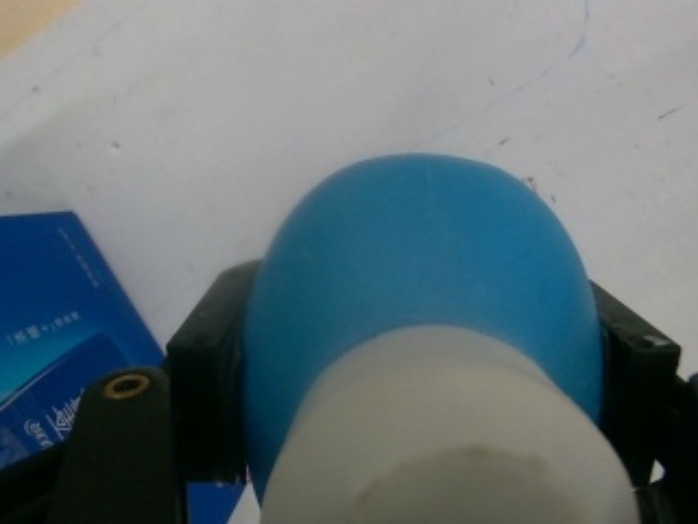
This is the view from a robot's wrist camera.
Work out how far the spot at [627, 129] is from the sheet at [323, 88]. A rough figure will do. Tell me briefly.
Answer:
The distance is about 8 inches.
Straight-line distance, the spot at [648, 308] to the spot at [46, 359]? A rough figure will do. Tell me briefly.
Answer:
approx 15 inches
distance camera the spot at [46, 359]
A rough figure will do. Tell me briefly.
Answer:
It's about 10 inches away.
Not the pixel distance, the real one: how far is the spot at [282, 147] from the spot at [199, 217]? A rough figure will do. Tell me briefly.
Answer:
It's about 3 inches.
